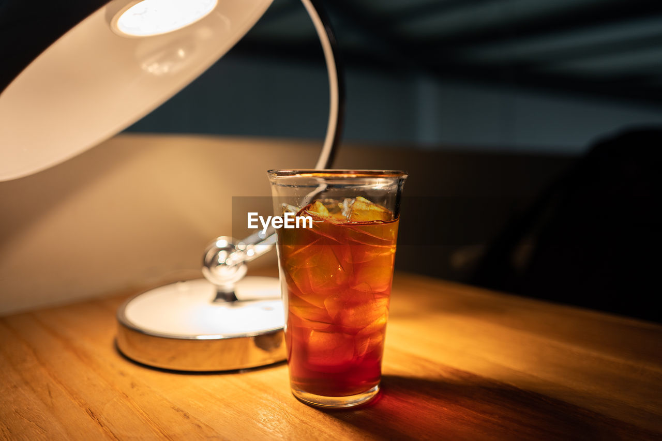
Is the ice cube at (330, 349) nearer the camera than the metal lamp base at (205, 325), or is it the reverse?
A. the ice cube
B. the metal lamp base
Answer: A
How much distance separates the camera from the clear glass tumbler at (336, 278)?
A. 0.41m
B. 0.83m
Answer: A
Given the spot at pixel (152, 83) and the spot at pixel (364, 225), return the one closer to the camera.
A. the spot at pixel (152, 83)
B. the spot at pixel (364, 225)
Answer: B
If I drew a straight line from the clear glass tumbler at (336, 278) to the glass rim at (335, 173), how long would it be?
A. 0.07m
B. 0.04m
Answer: A
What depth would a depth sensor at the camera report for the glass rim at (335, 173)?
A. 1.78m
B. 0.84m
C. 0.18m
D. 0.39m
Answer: D
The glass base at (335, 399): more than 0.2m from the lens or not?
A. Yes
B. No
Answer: A
